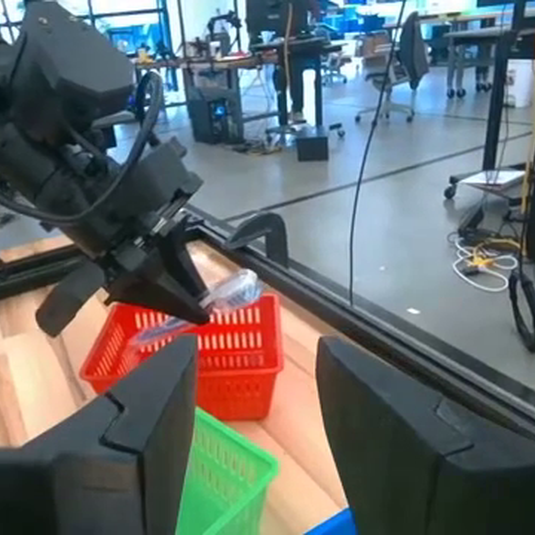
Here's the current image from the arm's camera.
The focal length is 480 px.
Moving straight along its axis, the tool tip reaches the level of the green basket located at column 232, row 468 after 139mm.
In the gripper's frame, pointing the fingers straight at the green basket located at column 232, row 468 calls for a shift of 4mm left and 163mm down.
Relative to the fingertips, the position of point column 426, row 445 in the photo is lower.
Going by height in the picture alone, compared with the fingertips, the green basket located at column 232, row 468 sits lower.
